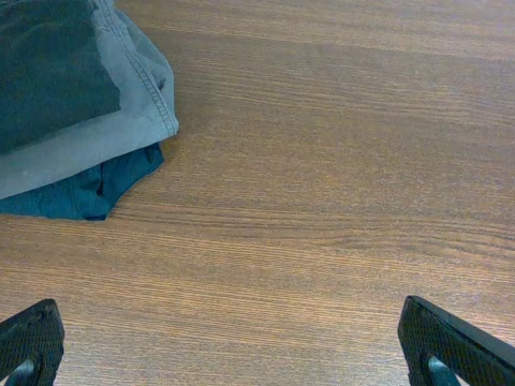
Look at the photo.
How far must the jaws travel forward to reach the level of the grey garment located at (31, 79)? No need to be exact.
9 inches

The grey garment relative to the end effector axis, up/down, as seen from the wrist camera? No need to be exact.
1 inch up

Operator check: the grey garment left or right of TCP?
left

